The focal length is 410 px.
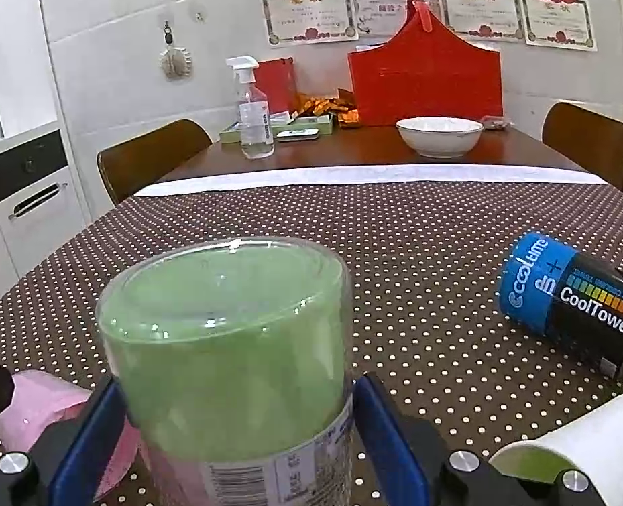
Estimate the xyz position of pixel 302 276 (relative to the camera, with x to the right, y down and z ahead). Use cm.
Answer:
(-0.2, 0.6, 10.2)

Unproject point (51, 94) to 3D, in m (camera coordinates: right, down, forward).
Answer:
(-0.972, -0.641, 1.289)

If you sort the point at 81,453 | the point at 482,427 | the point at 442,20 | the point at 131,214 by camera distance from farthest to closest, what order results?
the point at 442,20
the point at 131,214
the point at 482,427
the point at 81,453

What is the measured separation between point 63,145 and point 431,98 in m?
1.328

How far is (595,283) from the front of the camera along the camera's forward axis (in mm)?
220

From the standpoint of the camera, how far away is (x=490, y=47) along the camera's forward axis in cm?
111.9

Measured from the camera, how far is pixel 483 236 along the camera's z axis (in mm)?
426

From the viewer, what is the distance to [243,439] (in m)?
0.090

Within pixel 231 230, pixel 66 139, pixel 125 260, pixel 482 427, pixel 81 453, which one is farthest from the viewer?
pixel 66 139

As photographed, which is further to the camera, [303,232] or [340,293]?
[303,232]

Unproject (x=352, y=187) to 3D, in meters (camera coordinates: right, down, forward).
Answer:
(0.061, -0.094, 0.599)

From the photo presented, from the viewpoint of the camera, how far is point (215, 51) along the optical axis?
1218 millimetres

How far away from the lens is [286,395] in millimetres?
91

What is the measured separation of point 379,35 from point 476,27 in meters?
0.322

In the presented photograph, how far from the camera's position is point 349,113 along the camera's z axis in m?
1.115

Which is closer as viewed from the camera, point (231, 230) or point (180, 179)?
point (231, 230)

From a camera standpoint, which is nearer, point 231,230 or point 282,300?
point 282,300

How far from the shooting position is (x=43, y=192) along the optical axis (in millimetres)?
1269

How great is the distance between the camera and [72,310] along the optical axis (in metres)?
0.357

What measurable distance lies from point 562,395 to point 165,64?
1.417 m

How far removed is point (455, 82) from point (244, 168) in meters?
0.644

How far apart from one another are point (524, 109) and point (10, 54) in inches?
75.71

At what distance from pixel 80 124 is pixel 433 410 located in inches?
62.66
